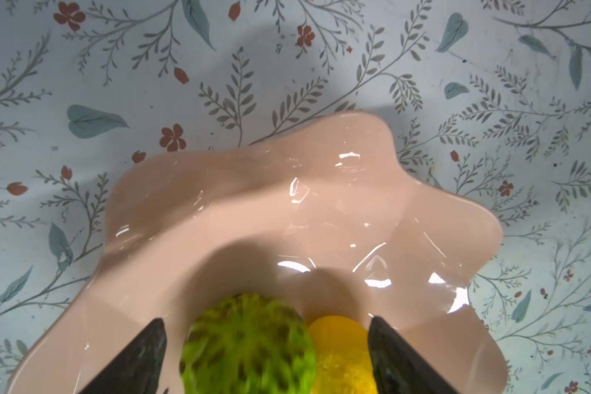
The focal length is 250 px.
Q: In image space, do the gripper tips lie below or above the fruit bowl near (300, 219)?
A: below
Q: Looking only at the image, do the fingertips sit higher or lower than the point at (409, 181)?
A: lower
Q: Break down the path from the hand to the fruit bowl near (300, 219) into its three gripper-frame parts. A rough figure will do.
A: 2 cm right, 0 cm up, 7 cm forward
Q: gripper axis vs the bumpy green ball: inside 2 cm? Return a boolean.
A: false
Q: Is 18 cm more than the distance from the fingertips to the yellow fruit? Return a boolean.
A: true
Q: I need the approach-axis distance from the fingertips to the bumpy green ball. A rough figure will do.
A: 1 cm
